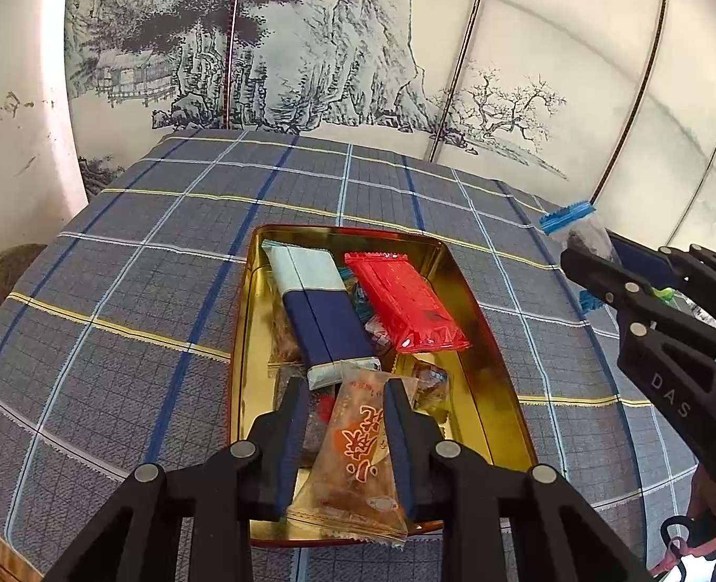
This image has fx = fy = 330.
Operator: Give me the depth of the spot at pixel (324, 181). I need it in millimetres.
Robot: Its depth is about 450 mm.
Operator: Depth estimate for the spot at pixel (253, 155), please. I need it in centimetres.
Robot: I'd say 48.1 cm.
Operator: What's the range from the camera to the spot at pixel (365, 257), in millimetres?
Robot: It's roughly 274 mm from the lens.
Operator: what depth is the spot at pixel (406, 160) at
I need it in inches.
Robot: The spot at pixel (406, 160) sits about 22.9 in away.
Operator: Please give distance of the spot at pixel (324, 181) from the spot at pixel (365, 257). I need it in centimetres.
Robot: Best guess: 22.5 cm.
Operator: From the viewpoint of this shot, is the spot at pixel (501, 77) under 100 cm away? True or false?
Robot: True
